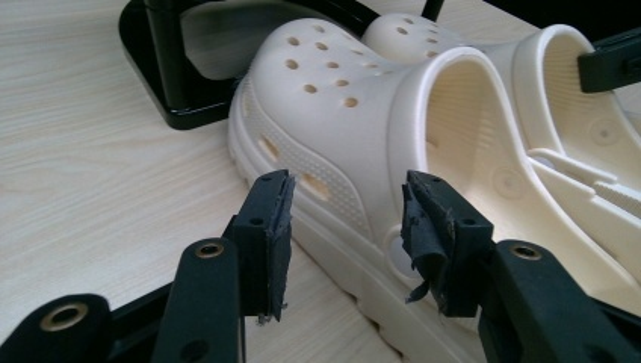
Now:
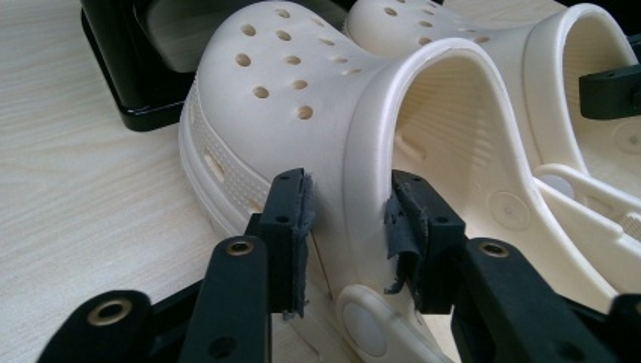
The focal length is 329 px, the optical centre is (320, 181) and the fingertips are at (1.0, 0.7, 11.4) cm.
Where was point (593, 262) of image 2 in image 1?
[574, 217]
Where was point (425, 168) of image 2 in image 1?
[437, 154]
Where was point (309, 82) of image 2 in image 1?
[349, 81]
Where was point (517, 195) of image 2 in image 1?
[515, 170]
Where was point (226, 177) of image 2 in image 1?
[280, 157]
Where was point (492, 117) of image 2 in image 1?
[493, 108]
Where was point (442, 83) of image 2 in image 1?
[451, 84]
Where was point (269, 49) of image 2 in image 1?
[312, 56]
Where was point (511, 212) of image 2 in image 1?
[510, 184]
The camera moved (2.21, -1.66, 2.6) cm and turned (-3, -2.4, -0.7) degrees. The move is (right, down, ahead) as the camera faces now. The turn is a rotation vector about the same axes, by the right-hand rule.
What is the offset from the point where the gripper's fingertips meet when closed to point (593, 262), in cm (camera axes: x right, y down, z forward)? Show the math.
Same point in image 1: (574, 217)
Lens distortion: small
Without the rotation = (574, 217) rotated by (3, 2.4, 0.7) degrees = (595, 204)
Disparity in y = 204 - 262 = -58 px
Pixels from centre = 204 - 181 = 23 px
Depth = (focal length * move down - pixels from centre * move ahead) / disparity = (329 * (-1.66) - 23 * 2.6) / (-58) = (-546.14 - 59.8) / (-58) = -605.94 / (-58) = 10.4 cm
Right of the camera = (x - centre x) * depth / focal length = (593 - 320) * 10.4 / 329 = 8.6 cm
Down from the camera = (y - centre y) * depth / focal length = (262 - 181) * 10.4 / 329 = 2.6 cm
From the fingertips = (right, down, depth) - fingertips = (8.6, 2.6, 10.4) - (1.0, 0.7, 11.4) = (7.6, 1.9, -1.0) cm
Between the fingers? no
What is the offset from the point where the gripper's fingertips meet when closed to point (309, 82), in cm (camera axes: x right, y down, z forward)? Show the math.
Same point in image 1: (349, 81)
Lens distortion: small
Without the rotation = (349, 81) rotated by (3, 2.4, 0.7) degrees = (365, 62)
Disparity in x = 365 - 309 = 56 px
Pixels from centre = 365 - 320 = 45 px
Depth = (focal length * move right - pixels from centre * move ahead) / disparity = (329 * 2.21 - 45 * 2.6) / 56 = (727.09 - 117) / 56 = 610.09 / 56 = 10.9 cm
Right of the camera = (x - centre x) * depth / focal length = (309 - 320) * 10.9 / 329 = -0.4 cm
Down from the camera = (y - centre y) * depth / focal length = (82 - 181) * 10.9 / 329 = -3.3 cm
From the fingertips = (right, down, depth) - fingertips = (-0.4, -3.3, 10.9) - (1.0, 0.7, 11.4) = (-1.4, -4.0, -0.5) cm
Between the fingers? no
